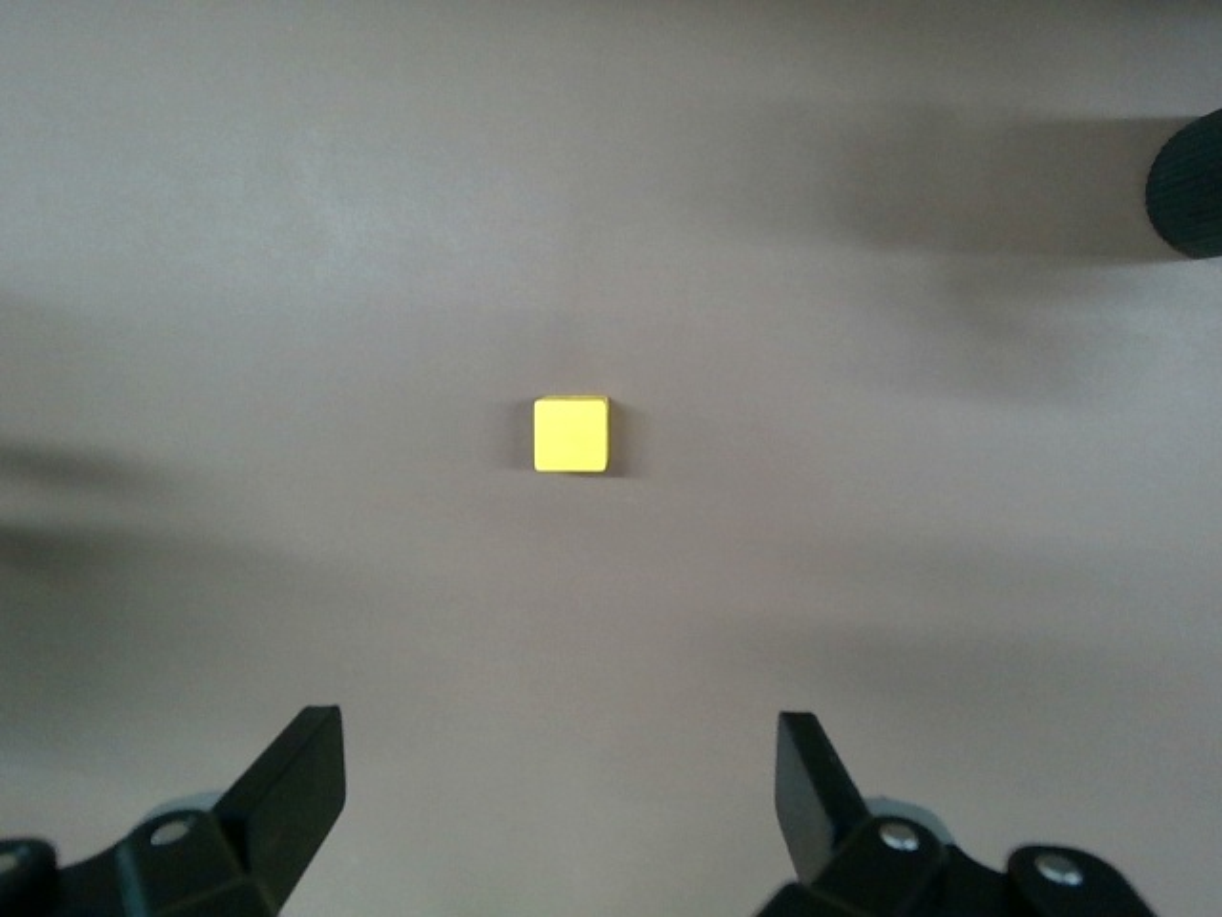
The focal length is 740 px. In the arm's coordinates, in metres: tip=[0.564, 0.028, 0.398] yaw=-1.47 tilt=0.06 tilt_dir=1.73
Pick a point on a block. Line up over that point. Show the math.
Block: at (571, 434)
Spot straight below the gripper: (630, 477)
Error right in the picture ≈ -0.039 m
Error up in the picture ≈ 0.036 m
Picture right, in the arm's axes = (cos(yaw), sin(yaw)) = (cos(-1.47), sin(-1.47)) = (0.101, -0.995)
Picture up, in the arm's axes = (-sin(yaw), cos(yaw)) = (0.995, 0.101)
Move = error right × picture right + error up × picture up = -0.039 × (0.101, -0.995) + 0.036 × (0.995, 0.101) = (0.032, 0.042) m
New position = tip + move = (0.564, 0.028) + (0.032, 0.042) = (0.596, 0.070) m
Length of the move = √(0.032² + 0.042²) = 0.053 m
Lined up to begin with (within 0.02 m)? 0.053 ≥ 0.02, so no
